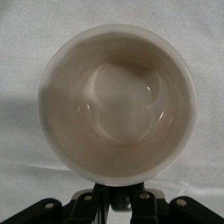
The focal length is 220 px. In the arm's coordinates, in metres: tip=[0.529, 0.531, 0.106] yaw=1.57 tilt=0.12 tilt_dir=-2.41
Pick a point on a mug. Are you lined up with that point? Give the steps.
Mug: at (118, 104)
Where the gripper would land: (122, 178)
Offset right in the picture ≈ -0.007 m
Offset up in the picture ≈ 0.055 m
Picture right, in the arm's axes = (cos(yaw), sin(yaw)) = (cos(1.57), sin(1.57)) = (0.001, 1.000)
Picture up, in the arm's axes = (-sin(yaw), cos(yaw)) = (-1.000, 0.001)
Move = offset right × picture right + offset up × picture up = -0.007 × (0.001, 1.000) + 0.055 × (-1.000, 0.001) = (-0.055, -0.007) m
Goal = tip + move = (0.529, 0.531) + (-0.055, -0.007) = (0.474, 0.524) m
Length of the move = √((-0.055)² + (-0.007)²) = 0.055 m
Lined up (within 0.02 m)? 0.055 ≥ 0.02, so no
